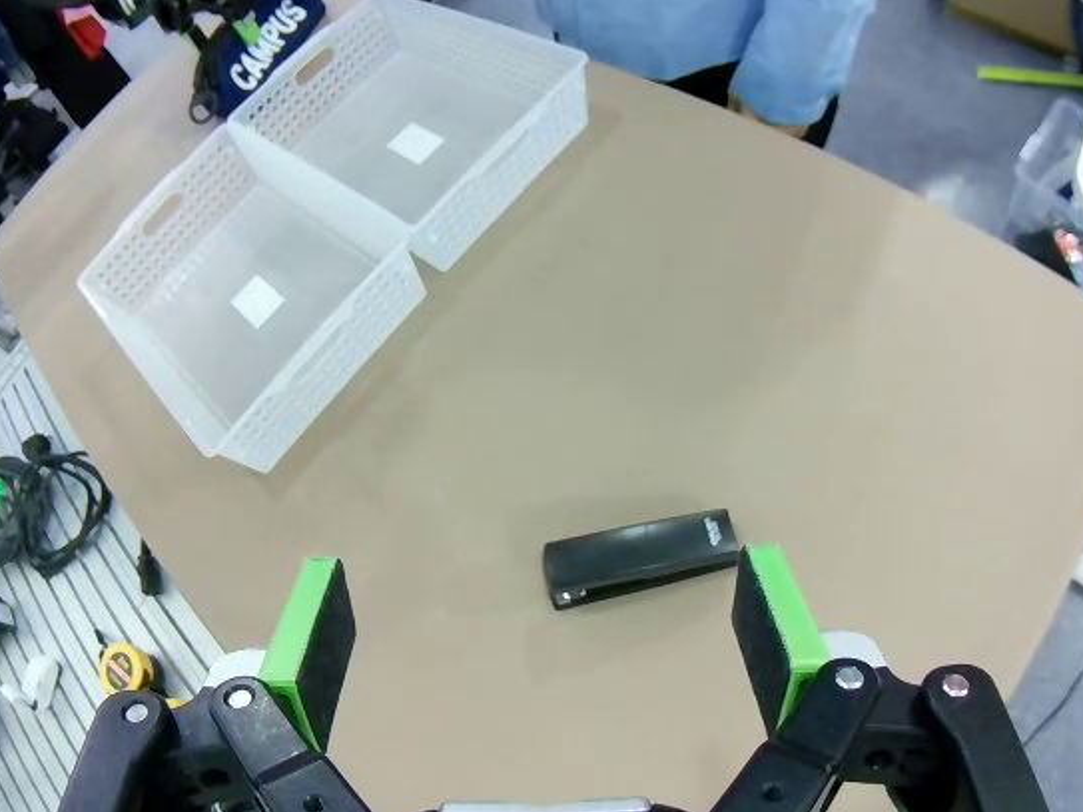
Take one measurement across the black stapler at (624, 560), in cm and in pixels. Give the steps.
Actual size ~ 11.3 cm
Edge pixels: (546, 578), (734, 536)
Size in pixels = sqrt((734 - 546)**2 + (578 - 536)**2) = 193 px
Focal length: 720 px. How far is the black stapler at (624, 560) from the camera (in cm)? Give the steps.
Depth = focal length * actual size / size in pixels = 720 * 11.3 / 193 = 42.2 cm
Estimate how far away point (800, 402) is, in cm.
46.1
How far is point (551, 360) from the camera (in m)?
0.52
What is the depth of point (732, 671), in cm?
39.6
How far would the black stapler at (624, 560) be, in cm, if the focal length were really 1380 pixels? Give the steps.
Depth = focal length * actual size / size in pixels = 1380 * 11.3 / 193 = 80.8 cm
